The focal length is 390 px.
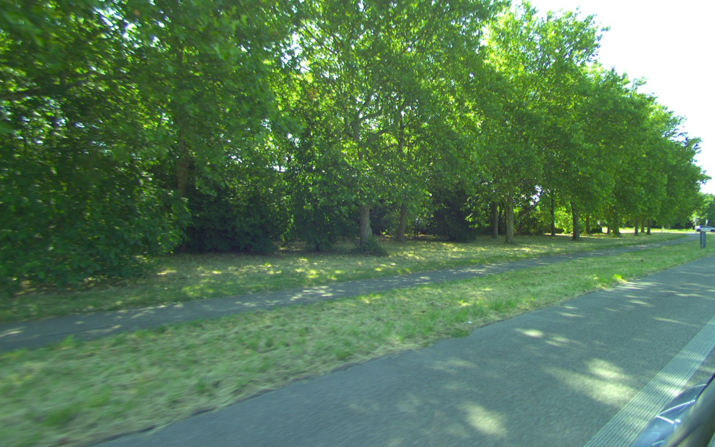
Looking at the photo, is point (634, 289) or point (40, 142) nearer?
point (634, 289)

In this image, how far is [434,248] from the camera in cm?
2419

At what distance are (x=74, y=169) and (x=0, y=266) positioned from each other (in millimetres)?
3117

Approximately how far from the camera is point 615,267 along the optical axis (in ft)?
44.5

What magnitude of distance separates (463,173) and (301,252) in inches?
343

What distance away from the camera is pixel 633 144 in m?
23.9

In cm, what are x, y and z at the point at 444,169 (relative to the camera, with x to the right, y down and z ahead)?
(357, -212, 1619)

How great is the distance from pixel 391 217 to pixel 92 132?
23078mm

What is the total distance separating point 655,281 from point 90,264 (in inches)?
560

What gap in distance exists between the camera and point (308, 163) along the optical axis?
68.0 ft

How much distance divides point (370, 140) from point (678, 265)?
12.7 metres

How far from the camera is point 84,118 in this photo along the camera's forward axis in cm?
935

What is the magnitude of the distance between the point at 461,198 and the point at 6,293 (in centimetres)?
2935

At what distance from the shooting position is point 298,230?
68.3 feet

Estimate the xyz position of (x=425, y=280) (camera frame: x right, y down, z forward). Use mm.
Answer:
(2017, 1641, 11767)

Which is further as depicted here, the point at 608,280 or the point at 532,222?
the point at 532,222

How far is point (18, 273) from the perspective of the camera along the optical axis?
907 centimetres

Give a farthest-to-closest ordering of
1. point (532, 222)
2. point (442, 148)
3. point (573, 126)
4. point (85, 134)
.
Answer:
point (532, 222), point (573, 126), point (442, 148), point (85, 134)

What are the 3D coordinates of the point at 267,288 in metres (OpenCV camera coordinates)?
(-2.33, 1.62, 10.12)

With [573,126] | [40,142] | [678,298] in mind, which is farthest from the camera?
[573,126]

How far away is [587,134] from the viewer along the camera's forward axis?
24.0 metres

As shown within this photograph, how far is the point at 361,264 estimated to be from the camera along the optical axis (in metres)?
15.0

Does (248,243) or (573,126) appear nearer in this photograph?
(248,243)
